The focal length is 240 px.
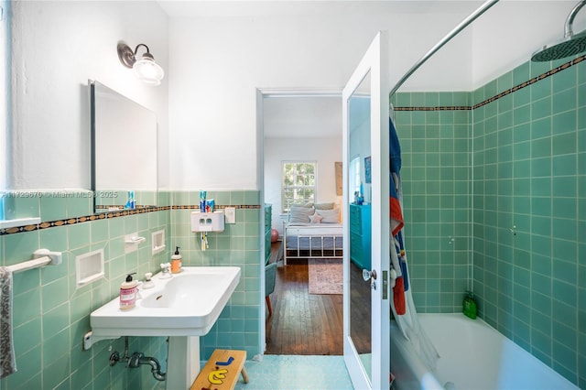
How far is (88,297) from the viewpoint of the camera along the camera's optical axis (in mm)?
1085

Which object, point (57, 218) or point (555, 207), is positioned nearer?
point (57, 218)

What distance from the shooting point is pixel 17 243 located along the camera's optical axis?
808mm

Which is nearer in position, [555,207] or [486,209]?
[555,207]

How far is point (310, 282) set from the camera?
342 centimetres

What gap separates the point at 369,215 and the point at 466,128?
1179 millimetres

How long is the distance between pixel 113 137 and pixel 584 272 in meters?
2.40

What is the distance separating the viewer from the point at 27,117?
2.81 ft

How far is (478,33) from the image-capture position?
173 cm

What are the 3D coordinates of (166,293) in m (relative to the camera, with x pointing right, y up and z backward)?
(-0.75, -0.58, -1.41)

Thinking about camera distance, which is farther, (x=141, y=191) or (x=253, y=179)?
(x=253, y=179)

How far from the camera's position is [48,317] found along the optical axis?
908mm

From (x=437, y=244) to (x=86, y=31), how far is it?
239 centimetres

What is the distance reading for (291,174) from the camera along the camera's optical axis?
632cm

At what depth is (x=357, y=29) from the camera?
1.77m

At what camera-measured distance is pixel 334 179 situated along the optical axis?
6.18 meters

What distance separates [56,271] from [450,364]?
7.20 feet

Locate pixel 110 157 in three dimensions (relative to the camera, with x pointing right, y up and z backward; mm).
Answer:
(-924, 188, -1210)

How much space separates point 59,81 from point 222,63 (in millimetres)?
1048

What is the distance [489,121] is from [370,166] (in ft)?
3.48

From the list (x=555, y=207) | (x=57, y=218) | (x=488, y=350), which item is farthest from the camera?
(x=488, y=350)

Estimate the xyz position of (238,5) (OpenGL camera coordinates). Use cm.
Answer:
(-38, 132, -166)

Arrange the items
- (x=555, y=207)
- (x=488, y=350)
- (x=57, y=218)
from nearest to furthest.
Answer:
1. (x=57, y=218)
2. (x=555, y=207)
3. (x=488, y=350)
